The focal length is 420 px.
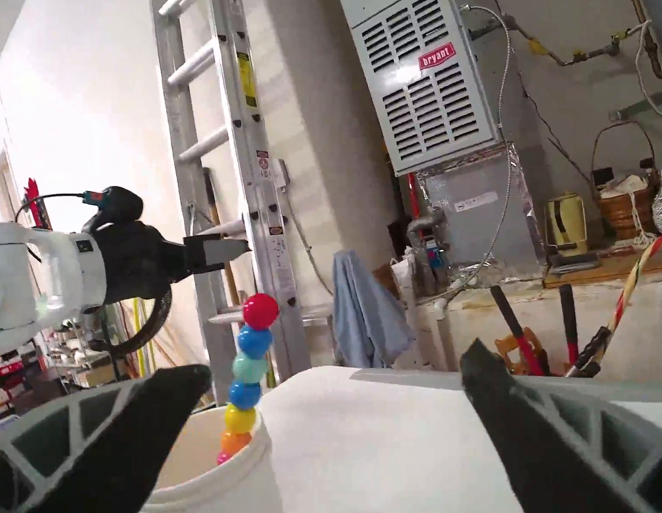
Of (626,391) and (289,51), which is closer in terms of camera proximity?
(626,391)

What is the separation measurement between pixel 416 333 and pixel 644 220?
83.5cm

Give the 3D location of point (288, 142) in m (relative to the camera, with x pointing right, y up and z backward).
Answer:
(-0.165, 0.436, -1.594)

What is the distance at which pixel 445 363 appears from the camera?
4.744 ft

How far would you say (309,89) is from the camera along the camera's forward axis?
62.60 inches

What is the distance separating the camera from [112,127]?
2.286 m

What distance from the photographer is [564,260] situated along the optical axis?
127.3 centimetres

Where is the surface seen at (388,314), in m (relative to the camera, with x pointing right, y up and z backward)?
(0.170, -0.172, -1.247)

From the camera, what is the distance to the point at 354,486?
0.341 metres

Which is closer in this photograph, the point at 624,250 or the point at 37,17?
the point at 624,250

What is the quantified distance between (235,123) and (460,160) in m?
0.737

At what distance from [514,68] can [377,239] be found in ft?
2.872

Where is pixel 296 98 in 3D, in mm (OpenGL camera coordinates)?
(-128, 581, -1524)

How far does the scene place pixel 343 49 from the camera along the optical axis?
1.822 meters

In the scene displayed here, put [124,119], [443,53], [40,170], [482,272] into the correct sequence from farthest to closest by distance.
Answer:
1. [40,170]
2. [124,119]
3. [482,272]
4. [443,53]

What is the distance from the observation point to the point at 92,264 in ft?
1.196

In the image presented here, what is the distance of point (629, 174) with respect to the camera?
1285 mm

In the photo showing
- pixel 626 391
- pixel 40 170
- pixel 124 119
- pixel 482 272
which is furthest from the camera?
pixel 40 170

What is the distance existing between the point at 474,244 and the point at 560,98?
77.6cm

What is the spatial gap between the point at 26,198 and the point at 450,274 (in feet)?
11.811

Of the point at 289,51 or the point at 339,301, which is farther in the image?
the point at 289,51

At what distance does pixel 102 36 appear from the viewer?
6.986 ft

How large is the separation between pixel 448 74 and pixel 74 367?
10.198ft
